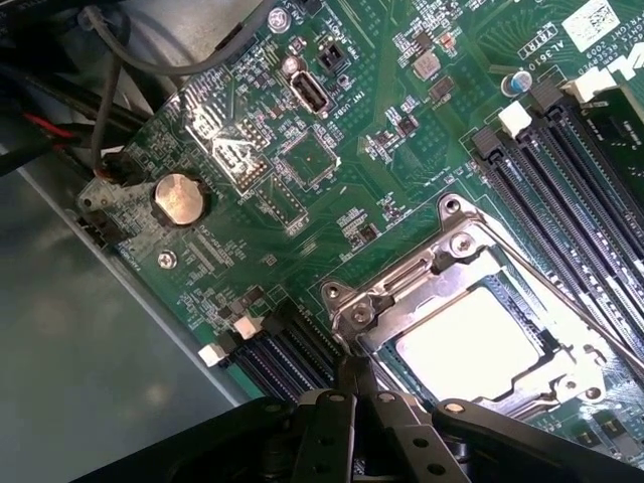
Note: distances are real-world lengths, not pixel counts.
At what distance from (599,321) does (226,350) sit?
0.463 feet

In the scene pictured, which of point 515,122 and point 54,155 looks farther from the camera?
point 54,155

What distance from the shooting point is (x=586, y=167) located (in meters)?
0.131

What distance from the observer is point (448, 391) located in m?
0.156

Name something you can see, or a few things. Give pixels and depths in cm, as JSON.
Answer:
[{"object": "round coin-cell battery", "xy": [178, 199], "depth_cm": 15.3}, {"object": "green motherboard", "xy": [252, 252], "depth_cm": 16.1}, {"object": "CPU socket", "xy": [484, 333], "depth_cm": 14.8}]

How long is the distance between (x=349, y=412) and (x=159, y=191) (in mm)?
109

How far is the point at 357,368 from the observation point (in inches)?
5.21

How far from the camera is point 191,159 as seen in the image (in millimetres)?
154

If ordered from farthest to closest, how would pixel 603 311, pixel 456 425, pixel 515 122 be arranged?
1. pixel 603 311
2. pixel 515 122
3. pixel 456 425

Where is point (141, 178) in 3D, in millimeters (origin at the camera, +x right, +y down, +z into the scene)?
(-71, -27, 155)

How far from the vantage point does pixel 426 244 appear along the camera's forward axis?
148 mm

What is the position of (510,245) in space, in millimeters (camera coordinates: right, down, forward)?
(69, 0, 144)

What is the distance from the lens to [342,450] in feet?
0.263

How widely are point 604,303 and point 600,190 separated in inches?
1.68

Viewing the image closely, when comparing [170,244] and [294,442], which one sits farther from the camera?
[170,244]

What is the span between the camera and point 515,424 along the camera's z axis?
0.296 feet

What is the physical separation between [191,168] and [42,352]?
0.365ft

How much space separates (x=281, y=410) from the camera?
0.098 meters
